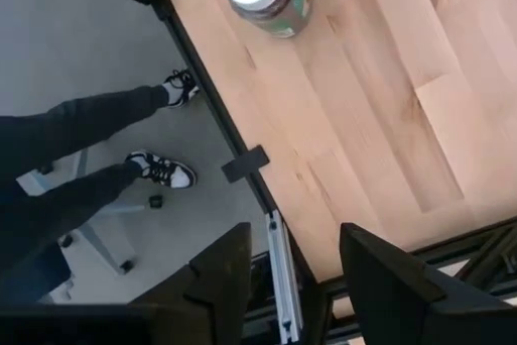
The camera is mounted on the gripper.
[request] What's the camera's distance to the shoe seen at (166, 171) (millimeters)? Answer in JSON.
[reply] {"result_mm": 1349}
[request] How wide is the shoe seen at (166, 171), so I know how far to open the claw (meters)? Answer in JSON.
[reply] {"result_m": 0.105}
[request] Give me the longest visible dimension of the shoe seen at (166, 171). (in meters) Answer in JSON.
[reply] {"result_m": 0.315}
